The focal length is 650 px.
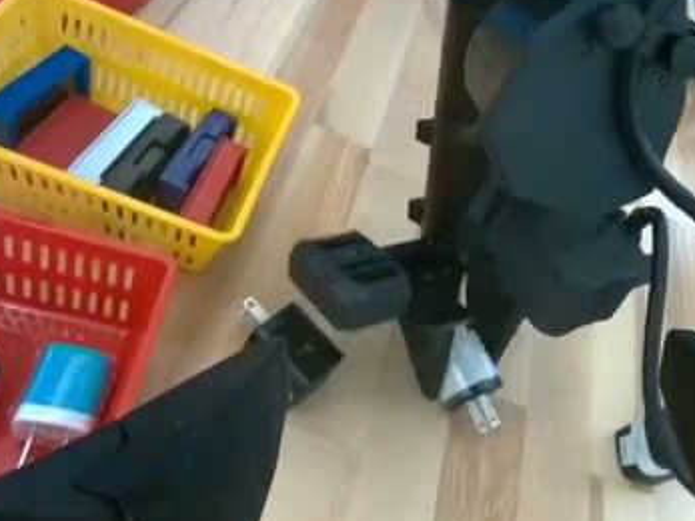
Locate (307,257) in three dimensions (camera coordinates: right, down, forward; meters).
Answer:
(-0.016, -0.001, 0.277)

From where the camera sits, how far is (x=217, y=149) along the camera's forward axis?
35.8 cm

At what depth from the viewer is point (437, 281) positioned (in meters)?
0.30

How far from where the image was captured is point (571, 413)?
379 millimetres

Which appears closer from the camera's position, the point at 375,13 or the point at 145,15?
the point at 145,15

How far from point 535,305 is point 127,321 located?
0.19 m

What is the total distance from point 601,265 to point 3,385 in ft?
0.85

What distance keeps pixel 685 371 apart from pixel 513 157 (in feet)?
0.38

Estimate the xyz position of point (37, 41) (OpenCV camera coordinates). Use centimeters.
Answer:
(-16.5, -11.8, 36.5)

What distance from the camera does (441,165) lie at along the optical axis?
0.28m

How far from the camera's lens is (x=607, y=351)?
1.354 feet

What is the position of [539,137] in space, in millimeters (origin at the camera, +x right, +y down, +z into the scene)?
(60, -38, 196)

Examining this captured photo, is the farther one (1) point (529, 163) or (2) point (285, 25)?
(2) point (285, 25)

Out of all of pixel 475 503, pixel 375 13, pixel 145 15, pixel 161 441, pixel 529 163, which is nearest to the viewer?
pixel 161 441

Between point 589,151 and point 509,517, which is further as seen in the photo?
point 509,517

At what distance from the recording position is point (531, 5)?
19.3 centimetres

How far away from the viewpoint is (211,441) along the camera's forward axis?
78 millimetres

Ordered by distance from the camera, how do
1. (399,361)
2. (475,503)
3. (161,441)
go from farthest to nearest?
(399,361), (475,503), (161,441)

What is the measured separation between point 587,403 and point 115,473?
36.9 centimetres

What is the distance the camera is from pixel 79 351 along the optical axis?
0.28m

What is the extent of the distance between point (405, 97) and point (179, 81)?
0.18m

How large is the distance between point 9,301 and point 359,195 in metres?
0.20

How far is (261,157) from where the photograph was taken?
36.0cm
